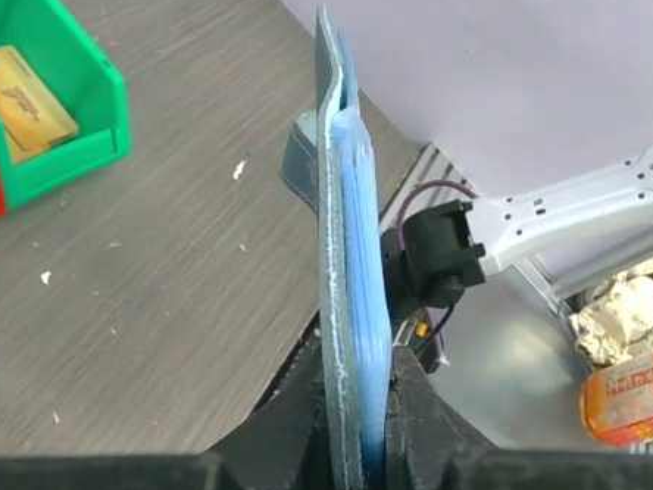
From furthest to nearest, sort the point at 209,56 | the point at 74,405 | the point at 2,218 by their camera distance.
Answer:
the point at 209,56 > the point at 2,218 > the point at 74,405

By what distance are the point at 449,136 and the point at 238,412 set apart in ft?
1.688

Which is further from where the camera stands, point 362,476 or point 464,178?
point 464,178

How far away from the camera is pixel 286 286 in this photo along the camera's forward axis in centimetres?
62.7

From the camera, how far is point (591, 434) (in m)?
0.829

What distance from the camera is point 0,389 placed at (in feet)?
1.415

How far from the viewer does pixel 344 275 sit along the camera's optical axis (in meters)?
0.108

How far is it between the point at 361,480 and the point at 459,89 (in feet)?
2.616

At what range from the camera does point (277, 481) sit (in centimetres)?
6.9

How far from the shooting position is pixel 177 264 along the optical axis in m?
0.561

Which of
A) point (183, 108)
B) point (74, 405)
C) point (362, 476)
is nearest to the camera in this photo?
point (362, 476)

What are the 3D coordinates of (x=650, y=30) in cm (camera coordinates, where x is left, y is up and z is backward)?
(-36.7, 24.3, -70.3)

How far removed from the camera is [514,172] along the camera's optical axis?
871mm

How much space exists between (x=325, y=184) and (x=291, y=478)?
2.36 inches

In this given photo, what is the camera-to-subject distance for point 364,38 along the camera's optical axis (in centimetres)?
85.0

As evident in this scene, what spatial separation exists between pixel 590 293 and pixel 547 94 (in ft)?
1.057

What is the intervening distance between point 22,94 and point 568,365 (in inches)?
29.23

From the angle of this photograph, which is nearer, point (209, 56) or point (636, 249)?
point (209, 56)

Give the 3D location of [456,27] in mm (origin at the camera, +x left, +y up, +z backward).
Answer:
(-163, 269, -791)

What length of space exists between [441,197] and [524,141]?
0.131 meters

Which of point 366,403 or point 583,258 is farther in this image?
point 583,258

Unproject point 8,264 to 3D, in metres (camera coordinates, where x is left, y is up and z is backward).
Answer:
(0.229, -0.014, -0.473)

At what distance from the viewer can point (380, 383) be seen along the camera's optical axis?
0.101m
